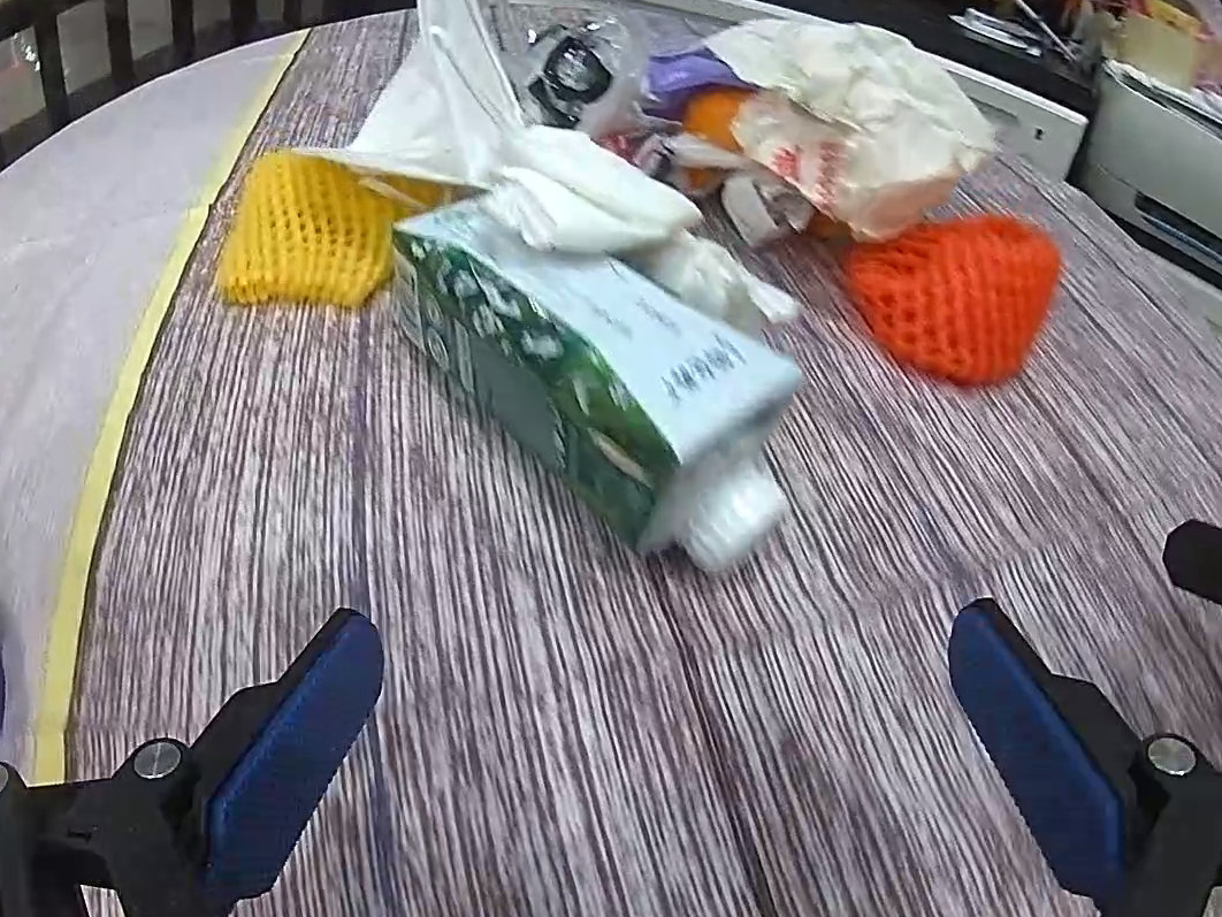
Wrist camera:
Q1. So how far away from us is the printer at x=1171, y=159 in this picture?
A1. Approx. 21.3 in

Q2. Report the depth value at the green-and-white carton at x=635, y=392.
A2. Approx. 5.9 in

Q3. How wide is the green-and-white carton at x=635, y=392, for grasping purposes?
A3. Approx. 2.1 in

